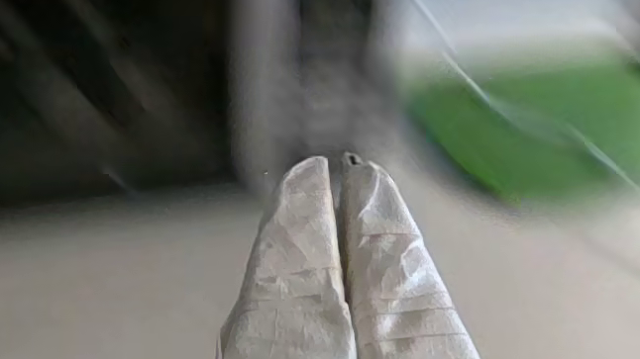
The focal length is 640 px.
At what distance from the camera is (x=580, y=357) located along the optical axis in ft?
1.736

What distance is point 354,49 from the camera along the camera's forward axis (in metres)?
0.544

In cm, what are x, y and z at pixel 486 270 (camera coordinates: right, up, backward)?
(15.3, -8.5, -59.6)

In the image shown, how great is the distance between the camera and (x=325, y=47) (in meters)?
0.534

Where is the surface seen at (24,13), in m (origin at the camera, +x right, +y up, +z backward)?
(-0.221, 0.125, -0.473)

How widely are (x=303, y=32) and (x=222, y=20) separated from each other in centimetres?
6.5

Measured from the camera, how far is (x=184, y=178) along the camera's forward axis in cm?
59.6

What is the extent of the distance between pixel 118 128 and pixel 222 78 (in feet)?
0.332

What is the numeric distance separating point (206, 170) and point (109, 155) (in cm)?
8.9

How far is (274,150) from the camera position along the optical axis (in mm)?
584

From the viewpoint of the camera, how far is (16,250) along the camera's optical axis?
57.7 cm

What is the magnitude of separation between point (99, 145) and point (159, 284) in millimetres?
133

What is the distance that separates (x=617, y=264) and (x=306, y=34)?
13.92 inches

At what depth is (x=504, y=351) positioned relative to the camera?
53.1 centimetres

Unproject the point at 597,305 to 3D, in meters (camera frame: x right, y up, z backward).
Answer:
(0.242, -0.111, -0.570)

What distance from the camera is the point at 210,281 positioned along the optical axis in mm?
559

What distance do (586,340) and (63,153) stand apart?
18.62 inches

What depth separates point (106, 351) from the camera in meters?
0.501
